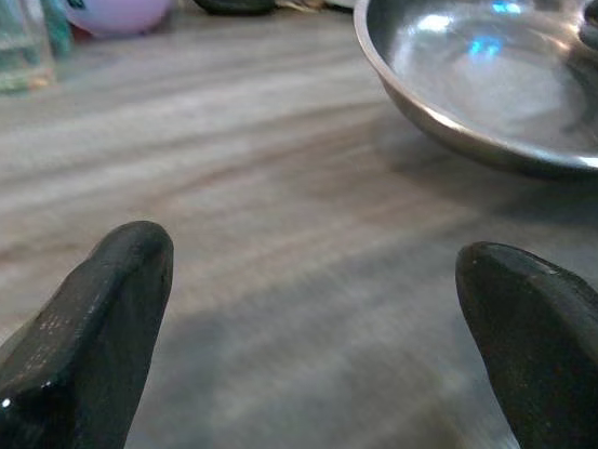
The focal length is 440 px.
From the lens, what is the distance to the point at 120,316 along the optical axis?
0.068 meters

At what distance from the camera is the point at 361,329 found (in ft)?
0.392

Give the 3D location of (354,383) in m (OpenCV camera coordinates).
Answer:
(0.013, 0.038, 0.106)

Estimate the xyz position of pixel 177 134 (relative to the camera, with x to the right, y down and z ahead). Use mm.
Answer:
(-65, -48, 234)

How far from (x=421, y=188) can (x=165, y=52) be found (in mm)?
313

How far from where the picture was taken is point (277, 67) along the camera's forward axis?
13.78 inches

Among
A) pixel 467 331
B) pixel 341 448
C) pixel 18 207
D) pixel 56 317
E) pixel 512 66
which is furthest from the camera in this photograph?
pixel 512 66

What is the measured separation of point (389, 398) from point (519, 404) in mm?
32

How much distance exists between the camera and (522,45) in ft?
0.720

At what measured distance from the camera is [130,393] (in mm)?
77

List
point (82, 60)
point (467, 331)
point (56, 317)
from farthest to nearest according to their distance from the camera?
point (82, 60)
point (467, 331)
point (56, 317)

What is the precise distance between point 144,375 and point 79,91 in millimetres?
280

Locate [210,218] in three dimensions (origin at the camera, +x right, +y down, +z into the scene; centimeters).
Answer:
(-3.3, -0.3, 16.6)

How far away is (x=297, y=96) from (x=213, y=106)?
55mm

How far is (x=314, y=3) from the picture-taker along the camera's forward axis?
61.0cm

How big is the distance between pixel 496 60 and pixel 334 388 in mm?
187

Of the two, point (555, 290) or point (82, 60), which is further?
point (82, 60)

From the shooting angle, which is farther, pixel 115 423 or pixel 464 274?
pixel 464 274

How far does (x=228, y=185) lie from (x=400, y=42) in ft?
0.372

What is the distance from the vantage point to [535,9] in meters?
0.219

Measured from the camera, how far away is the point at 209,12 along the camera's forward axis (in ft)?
1.874

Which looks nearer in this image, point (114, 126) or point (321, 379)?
point (321, 379)

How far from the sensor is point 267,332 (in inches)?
4.67
